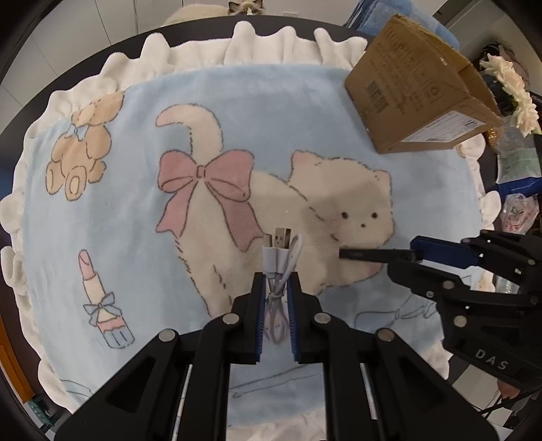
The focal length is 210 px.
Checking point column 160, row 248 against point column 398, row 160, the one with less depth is point column 160, row 248.
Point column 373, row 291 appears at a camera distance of nineteen centimetres.
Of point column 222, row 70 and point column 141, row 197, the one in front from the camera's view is point column 141, row 197.
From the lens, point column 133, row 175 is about fifteen centimetres away.
